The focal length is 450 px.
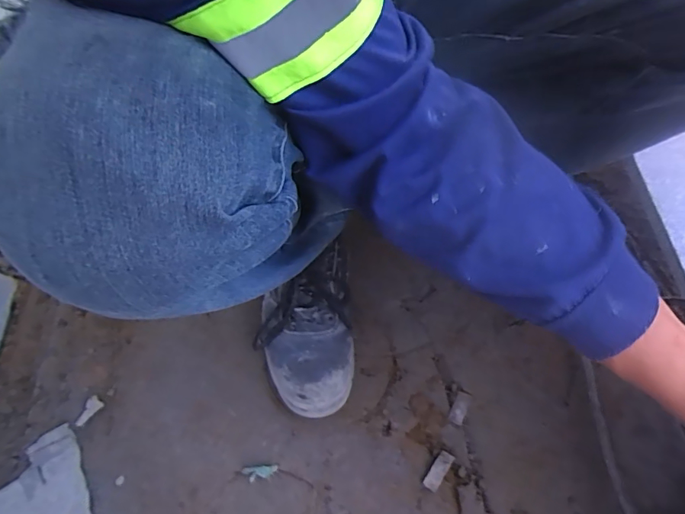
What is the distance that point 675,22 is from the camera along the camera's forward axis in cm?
31.6

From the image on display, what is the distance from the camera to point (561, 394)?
1.884 feet

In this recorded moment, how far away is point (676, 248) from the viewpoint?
16.74 inches

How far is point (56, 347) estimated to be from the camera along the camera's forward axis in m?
0.594

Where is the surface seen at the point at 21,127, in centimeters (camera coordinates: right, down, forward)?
(-10.7, -4.3, 15.2)

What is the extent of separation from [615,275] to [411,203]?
5.13 inches

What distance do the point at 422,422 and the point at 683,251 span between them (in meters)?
0.329

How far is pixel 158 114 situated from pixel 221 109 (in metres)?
0.028

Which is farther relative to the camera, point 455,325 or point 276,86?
point 455,325

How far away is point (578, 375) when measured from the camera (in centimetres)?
58.3

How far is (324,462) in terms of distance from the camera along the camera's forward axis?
1.795 ft

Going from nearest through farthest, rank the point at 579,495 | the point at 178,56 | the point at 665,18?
the point at 178,56, the point at 665,18, the point at 579,495

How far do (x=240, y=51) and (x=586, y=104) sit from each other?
355 mm

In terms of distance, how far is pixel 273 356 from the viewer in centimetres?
54.4

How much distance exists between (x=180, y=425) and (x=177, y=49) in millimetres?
492

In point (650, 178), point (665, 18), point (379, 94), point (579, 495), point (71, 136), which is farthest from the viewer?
point (579, 495)

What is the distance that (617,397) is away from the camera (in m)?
0.574

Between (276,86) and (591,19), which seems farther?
(591,19)

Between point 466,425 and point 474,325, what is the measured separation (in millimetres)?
128

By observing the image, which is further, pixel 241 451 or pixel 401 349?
pixel 401 349

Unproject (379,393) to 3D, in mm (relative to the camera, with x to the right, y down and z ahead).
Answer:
(47, 175, 579)

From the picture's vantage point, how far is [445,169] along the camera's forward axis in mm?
277

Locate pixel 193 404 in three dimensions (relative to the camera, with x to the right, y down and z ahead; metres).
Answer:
(-0.186, 0.184, 0.565)
